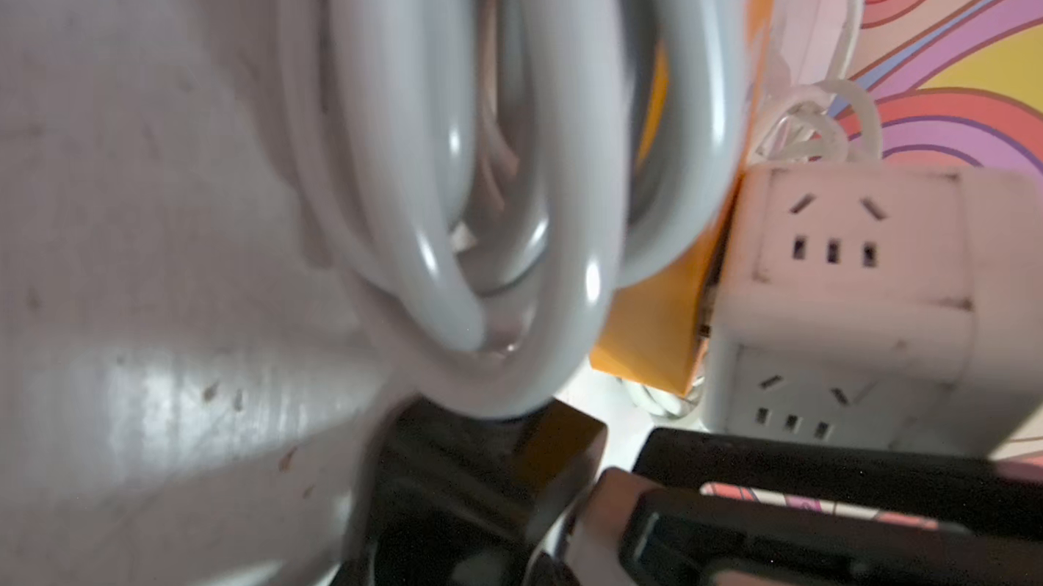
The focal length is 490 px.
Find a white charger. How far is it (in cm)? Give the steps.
Location: (894, 333)
Edges: (883, 447), (903, 165)
Apparent size = √((903 − 883)² + (447 − 165)²) = 283 px
True size ≈ 6.1 cm
Depth = focal length × true size / apparent size = 490 × 6.1 / 283 = 10.6 cm
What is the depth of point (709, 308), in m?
0.131
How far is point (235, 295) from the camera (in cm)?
6.6
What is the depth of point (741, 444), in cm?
11.8
